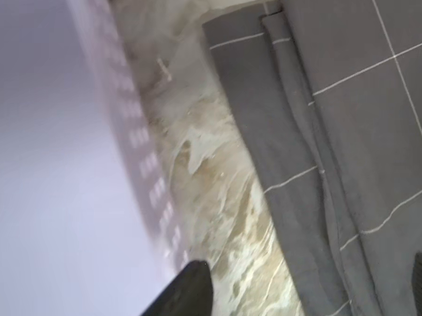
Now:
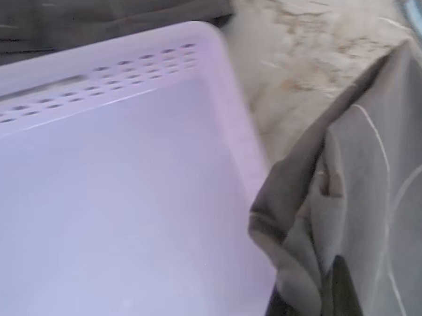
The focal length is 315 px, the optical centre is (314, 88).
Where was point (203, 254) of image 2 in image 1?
[37, 161]
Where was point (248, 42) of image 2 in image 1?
out of view
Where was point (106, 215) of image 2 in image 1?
out of view
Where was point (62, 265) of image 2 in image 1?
out of view
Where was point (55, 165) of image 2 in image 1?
out of view
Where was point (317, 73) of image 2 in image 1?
out of view
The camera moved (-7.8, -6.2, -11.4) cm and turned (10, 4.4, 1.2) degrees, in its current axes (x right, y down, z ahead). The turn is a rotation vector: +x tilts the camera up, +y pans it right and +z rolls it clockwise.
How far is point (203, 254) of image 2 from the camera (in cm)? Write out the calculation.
Match in image 1: (37, 161)
Lens distortion: small, but non-square pixels can throw off triangulation
Estimated depth ≈ 27.6 cm
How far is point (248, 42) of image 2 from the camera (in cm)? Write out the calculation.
Match in image 1: out of view, so can't triangulate
Estimated depth ≈ 32.5 cm
